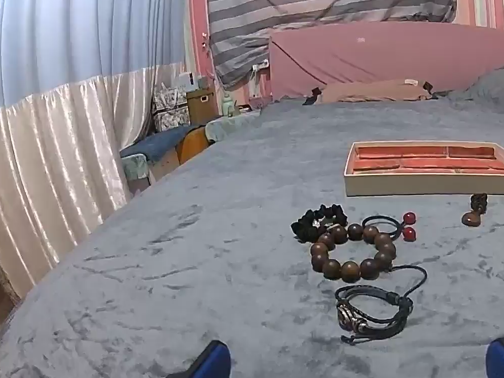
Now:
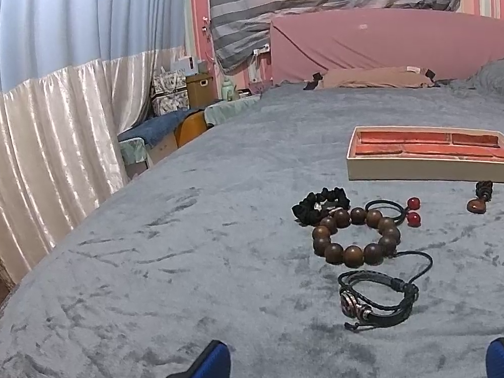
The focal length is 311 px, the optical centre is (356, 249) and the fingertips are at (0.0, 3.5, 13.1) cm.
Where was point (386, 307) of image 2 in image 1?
[381, 320]
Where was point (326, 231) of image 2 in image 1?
[324, 247]
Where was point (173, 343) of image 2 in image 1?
[178, 355]
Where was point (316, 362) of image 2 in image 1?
[315, 373]
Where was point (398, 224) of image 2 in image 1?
[393, 239]
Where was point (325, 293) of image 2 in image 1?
[323, 308]
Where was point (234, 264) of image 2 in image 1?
[236, 280]
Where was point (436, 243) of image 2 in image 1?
[431, 256]
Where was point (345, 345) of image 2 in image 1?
[342, 356]
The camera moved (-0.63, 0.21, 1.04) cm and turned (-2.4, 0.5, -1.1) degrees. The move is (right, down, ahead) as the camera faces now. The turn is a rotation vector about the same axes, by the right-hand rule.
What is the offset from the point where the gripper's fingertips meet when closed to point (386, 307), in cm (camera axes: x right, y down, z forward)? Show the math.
Match in image 1: (381, 320)
Lens distortion: small
With the camera's turn undone = (381, 320) rotated by (2.4, -0.5, 1.1) degrees = (377, 307)
Disparity in x = 377 − 386 = -9 px, too small to triangulate
Depth ≈ 24.6 cm
Right of the camera ≈ 2.5 cm
Down from the camera ≈ 4.7 cm
From the fingertips = (right, down, depth) − fingertips = (2.5, 4.7, 24.6) − (0.0, 3.5, 13.1) = (2.5, 1.2, 11.5) cm
Would closing now pinch that exact spot? no
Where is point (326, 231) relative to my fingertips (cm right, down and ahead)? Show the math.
Match in image 1: (324, 247)
Lens distortion: small
With the camera's turn undone = (324, 247) rotated by (2.4, -0.5, 1.1) degrees = (321, 233)
Disparity in x = 321 − 326 = -5 px, too small to triangulate
Depth ≈ 33.7 cm
Right of the camera = (x − centre x) × depth / focal length = (326 − 356) × 33.7 / 311 = -3.3 cm
Down from the camera = (y − centre y) × depth / focal length = (231 − 249) × 33.7 / 311 = -2.0 cm
From the fingertips = (right, down, depth) − fingertips = (-3.3, -2.0, 33.7) − (0.0, 3.5, 13.1) = (-3.3, -5.5, 20.6) cm
Would closing now pinch that exact spot? no
